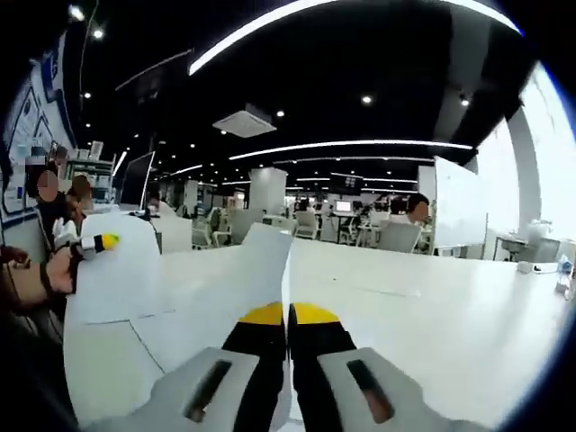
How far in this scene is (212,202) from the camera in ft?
16.434

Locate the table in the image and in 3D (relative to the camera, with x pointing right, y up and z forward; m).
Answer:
(432,306), at (0.310, -0.188, 0.288)

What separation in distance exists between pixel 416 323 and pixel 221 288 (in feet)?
1.319

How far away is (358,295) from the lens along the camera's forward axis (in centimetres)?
38.8

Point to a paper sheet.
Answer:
[256,279]

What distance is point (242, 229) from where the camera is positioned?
2.665 m

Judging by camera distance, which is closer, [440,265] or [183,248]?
[440,265]

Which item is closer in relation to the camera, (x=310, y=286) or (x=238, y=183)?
(x=310, y=286)

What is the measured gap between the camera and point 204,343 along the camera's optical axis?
195 millimetres

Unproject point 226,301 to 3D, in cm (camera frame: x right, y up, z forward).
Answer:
(-11.8, -15.9, 32.7)

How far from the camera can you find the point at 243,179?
205.25 inches

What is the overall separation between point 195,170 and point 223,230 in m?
3.221

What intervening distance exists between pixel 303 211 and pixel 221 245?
6.302ft

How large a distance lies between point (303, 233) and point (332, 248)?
293.2 cm

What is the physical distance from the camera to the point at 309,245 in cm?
103.6

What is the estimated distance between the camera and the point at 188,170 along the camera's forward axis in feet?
16.033

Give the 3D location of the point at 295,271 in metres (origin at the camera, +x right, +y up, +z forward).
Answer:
(0.023, -0.158, 0.560)

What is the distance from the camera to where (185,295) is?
0.322m

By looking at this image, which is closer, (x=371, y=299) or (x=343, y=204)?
(x=371, y=299)
